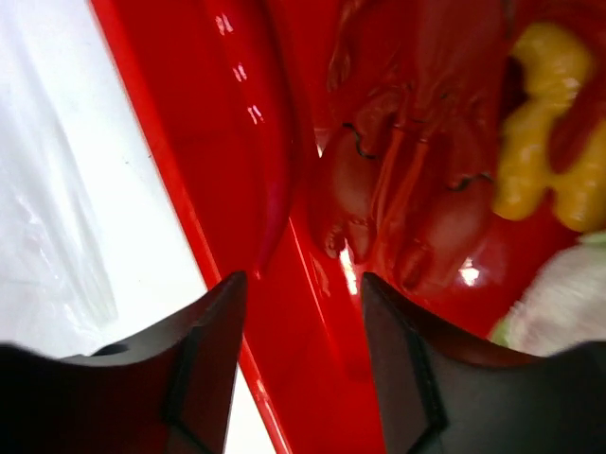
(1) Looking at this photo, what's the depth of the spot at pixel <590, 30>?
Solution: About 0.13 m
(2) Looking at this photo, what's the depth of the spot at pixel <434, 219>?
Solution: About 0.18 m
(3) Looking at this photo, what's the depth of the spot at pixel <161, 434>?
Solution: About 0.07 m
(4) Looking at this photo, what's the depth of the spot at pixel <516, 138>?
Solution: About 0.16 m
